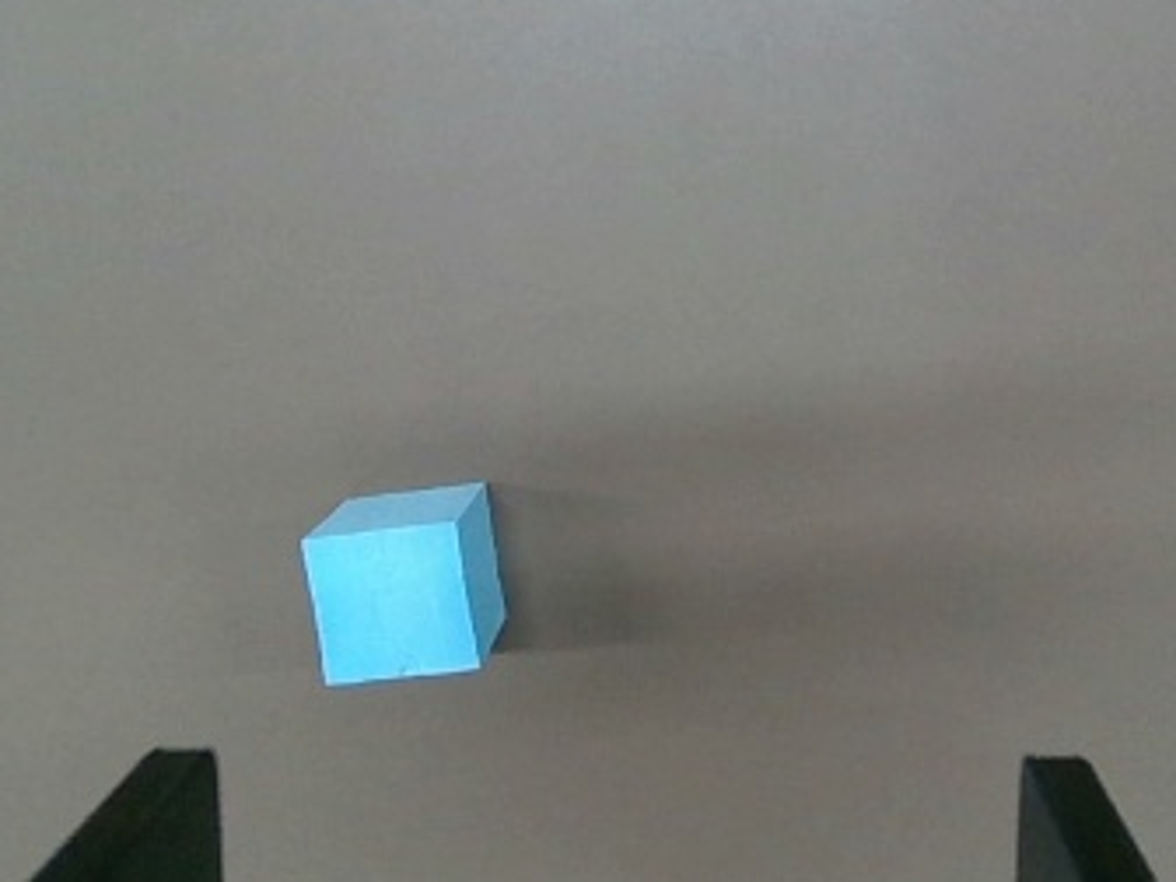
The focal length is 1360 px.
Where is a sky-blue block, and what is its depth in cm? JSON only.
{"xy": [407, 603], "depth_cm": 52.0}
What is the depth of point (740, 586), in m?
0.577
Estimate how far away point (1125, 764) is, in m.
0.581
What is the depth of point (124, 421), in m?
0.576
